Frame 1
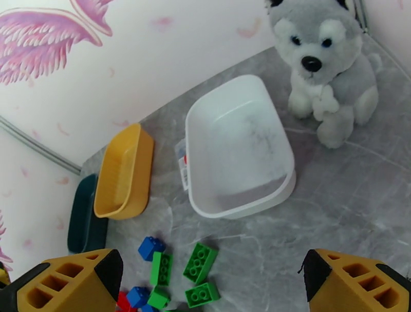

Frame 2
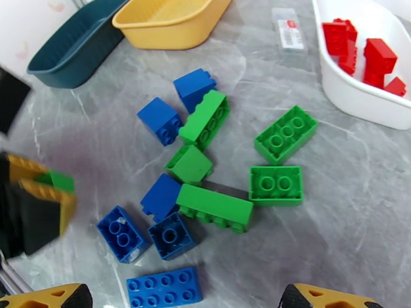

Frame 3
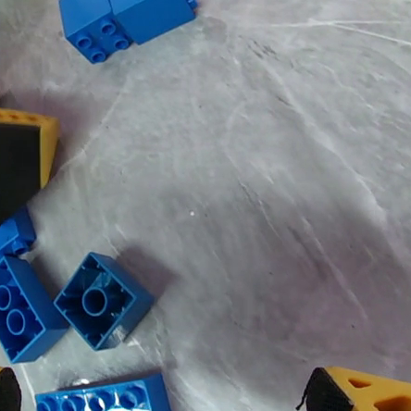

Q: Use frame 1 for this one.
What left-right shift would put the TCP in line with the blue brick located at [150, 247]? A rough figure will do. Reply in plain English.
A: The side offset from the fingertips to the blue brick located at [150, 247] works out to 113 millimetres left.
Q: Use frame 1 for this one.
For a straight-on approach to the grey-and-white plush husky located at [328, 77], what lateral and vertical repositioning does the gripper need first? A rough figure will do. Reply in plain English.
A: Aiming the tool tip at the grey-and-white plush husky located at [328, 77] without moving forward requires 121 millimetres right and 72 millimetres up.
